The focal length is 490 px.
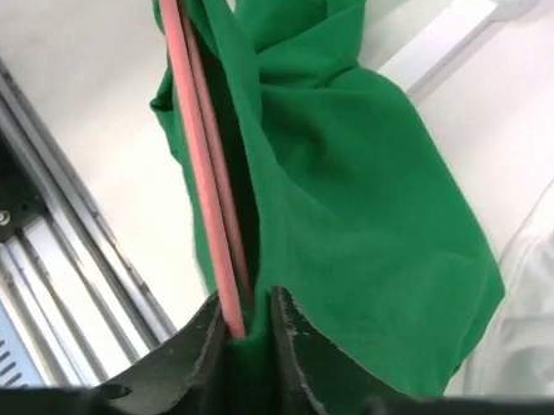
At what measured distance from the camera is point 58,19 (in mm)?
489

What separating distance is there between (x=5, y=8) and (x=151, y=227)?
0.297 metres

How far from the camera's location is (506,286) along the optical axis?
0.352 metres

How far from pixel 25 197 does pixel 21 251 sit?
48mm

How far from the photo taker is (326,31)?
14.88 inches

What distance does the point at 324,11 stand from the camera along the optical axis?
1.272 ft

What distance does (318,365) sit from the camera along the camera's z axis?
0.087m

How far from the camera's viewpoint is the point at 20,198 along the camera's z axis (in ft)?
1.415

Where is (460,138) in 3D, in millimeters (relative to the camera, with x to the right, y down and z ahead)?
(144, -54, 392)

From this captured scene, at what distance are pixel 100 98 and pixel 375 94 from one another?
0.253 metres

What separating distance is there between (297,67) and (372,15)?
0.324 feet

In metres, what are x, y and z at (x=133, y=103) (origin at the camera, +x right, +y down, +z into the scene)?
(-0.131, -0.095, 0.449)

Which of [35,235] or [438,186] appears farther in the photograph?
[35,235]

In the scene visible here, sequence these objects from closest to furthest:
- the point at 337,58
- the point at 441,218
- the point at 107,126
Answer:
the point at 441,218 < the point at 337,58 < the point at 107,126

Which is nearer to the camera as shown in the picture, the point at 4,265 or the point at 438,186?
the point at 438,186

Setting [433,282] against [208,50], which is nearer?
[208,50]

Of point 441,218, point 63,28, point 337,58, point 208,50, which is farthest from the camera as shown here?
point 63,28

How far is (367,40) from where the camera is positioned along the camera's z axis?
0.428 metres

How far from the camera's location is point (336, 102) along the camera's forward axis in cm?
36.8

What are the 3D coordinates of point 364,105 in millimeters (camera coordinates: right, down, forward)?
(64, -75, 368)

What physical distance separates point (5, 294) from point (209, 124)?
1.233ft

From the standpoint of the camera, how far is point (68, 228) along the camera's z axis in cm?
42.4

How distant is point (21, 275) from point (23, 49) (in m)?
0.229
